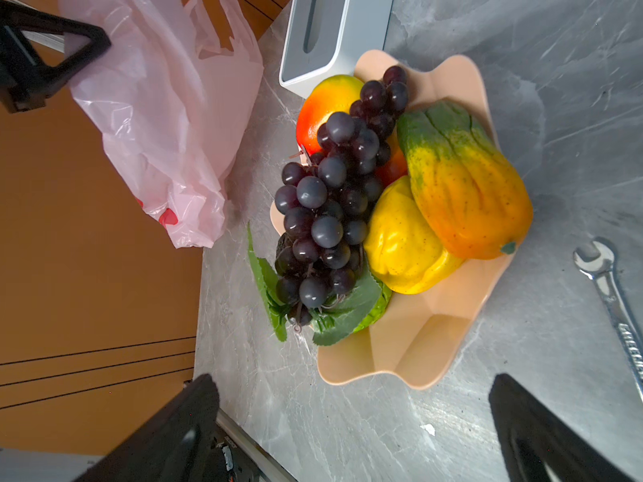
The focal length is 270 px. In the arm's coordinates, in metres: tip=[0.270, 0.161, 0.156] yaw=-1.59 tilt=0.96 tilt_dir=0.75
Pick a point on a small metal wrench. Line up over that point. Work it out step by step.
Small metal wrench: pixel (595, 265)
Spot straight below the gripper: (500, 336)
Gap right in the image ≈ 0.058 m
Gap up in the image ≈ 0.047 m
Image right, in the arm's axes = (cos(yaw), sin(yaw)) = (cos(-1.59), sin(-1.59)) = (-0.019, -1.000)
Image up, in the arm's axes = (-sin(yaw), cos(yaw)) = (1.000, -0.019)
Move = gap right * image right + gap up * image up = 0.058 * (-0.019, -1.000) + 0.047 * (1.000, -0.019) = (0.046, -0.059) m
New position = tip + move = (0.270, 0.161) + (0.046, -0.059) = (0.316, 0.102) m
Distance to move = sqrt(0.046^2 + (-0.059)^2) = 0.075 m
Lined up before the move (within 0.02 m)? 0.075 >= 0.02, so no
